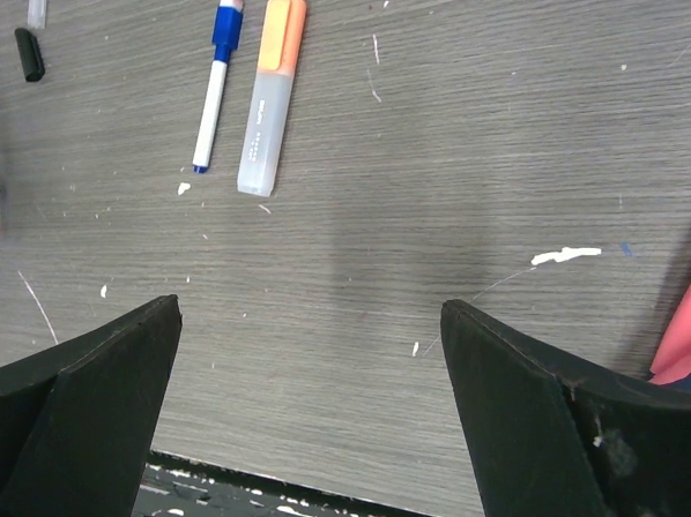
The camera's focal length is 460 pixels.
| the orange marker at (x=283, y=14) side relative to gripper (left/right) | left |
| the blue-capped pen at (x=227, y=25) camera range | 27.8 centimeters |
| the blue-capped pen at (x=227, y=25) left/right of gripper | left |
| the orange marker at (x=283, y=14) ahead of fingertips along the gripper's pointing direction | 18.8 centimeters |
